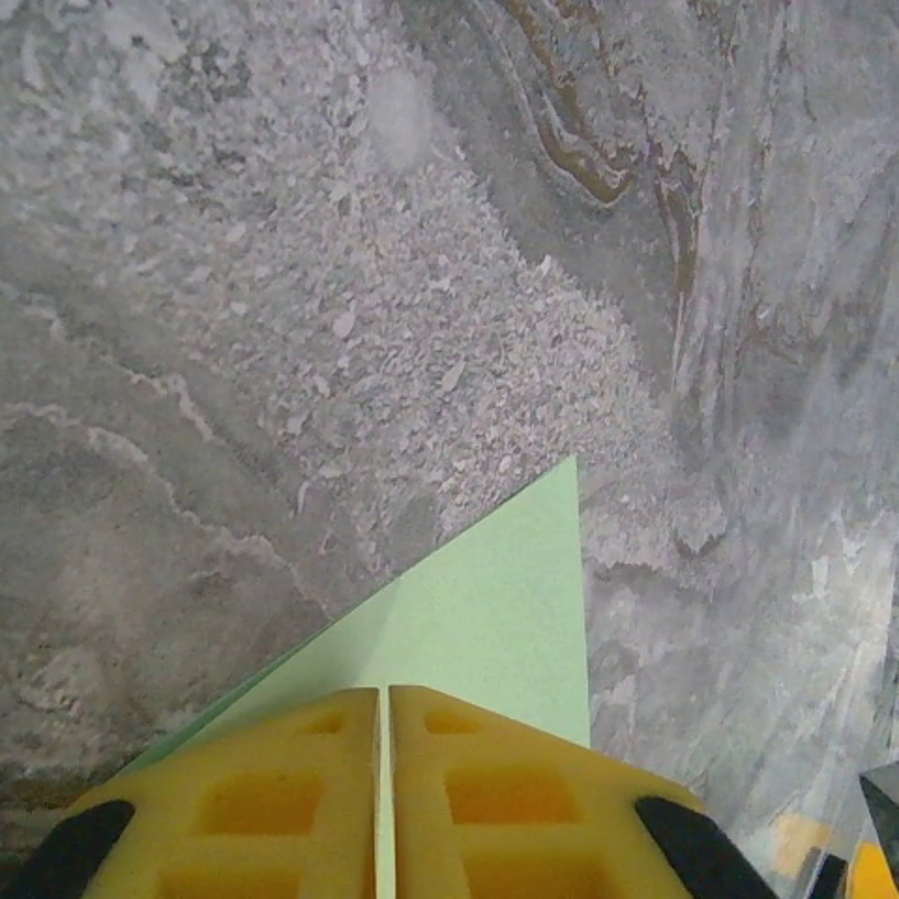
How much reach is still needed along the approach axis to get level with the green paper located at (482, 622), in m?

around 0.026 m

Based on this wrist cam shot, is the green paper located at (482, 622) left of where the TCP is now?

no

